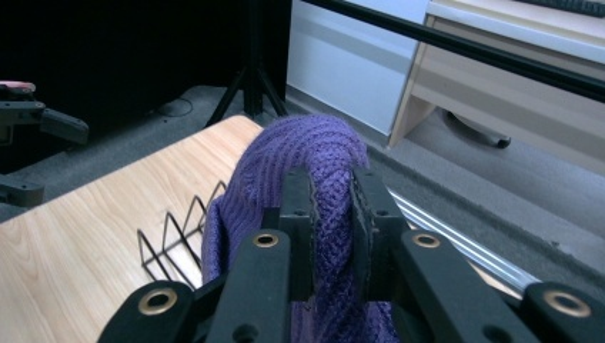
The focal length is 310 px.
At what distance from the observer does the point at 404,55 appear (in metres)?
1.328

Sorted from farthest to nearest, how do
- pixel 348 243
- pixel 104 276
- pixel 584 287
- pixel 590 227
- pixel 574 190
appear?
pixel 574 190, pixel 590 227, pixel 584 287, pixel 104 276, pixel 348 243

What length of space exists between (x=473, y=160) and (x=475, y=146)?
137 millimetres

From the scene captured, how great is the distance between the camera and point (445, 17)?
115.5 centimetres

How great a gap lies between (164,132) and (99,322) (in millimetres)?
1384

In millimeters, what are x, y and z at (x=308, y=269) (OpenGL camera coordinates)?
(2, -25, -81)

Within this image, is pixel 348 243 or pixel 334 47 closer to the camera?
pixel 348 243

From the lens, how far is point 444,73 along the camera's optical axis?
127.6 cm

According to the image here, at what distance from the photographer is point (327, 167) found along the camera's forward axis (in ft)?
0.370

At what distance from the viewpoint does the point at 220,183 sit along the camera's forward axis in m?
0.571

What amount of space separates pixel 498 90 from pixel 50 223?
4.594 feet

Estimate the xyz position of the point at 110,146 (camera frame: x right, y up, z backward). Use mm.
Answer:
(-943, 128, -1522)

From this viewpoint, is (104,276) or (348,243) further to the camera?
(104,276)

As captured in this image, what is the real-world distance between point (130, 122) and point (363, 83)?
1.239 meters

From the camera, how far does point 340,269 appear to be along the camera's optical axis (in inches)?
3.61

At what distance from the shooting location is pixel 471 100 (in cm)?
125.7

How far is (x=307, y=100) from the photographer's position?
1.857 m

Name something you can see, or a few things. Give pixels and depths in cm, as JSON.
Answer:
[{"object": "knit", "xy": [314, 162], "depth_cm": 11.9}]
